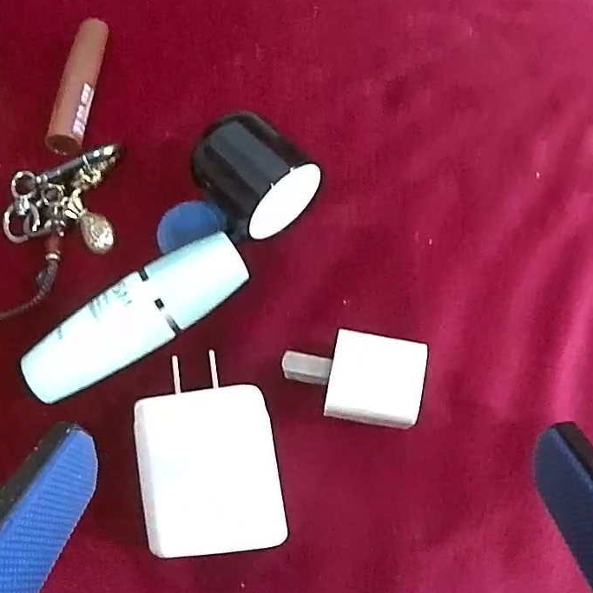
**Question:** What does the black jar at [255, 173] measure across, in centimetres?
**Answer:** ~4.6 cm

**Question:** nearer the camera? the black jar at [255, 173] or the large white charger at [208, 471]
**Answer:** the large white charger

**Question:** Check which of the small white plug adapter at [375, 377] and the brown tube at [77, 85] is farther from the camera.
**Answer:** the brown tube

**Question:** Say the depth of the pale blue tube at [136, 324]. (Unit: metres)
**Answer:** ~0.168 m

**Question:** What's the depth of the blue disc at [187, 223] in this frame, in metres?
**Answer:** ~0.199 m

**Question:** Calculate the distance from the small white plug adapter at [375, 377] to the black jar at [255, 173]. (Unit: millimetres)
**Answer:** ~77 mm

